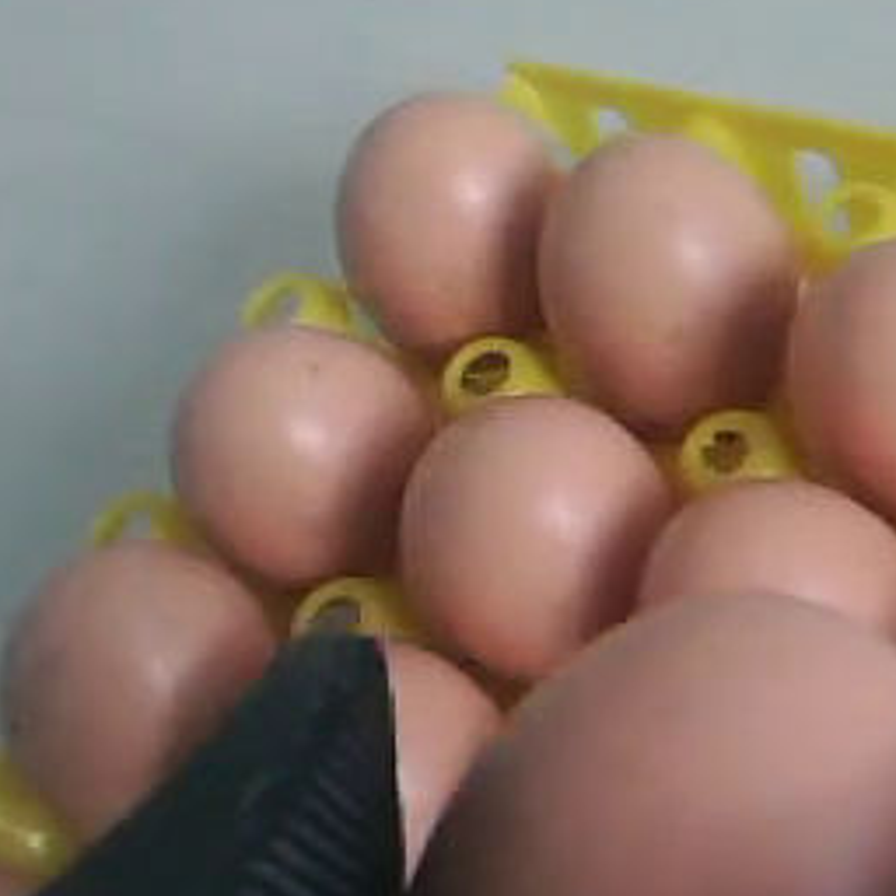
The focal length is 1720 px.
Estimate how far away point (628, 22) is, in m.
0.379
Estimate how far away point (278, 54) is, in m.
0.406
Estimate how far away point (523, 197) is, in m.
0.283
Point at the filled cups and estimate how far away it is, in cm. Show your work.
Position in the image: (666, 278)
Edge pixels: (611, 140), (720, 406)
Apparent size = √((720 - 611)² + (406 - 140)²) = 287 px
True size ≈ 4.4 cm
Distance = focal length · true size / apparent size = 1720 · 4.4 / 287 = 26.4 cm
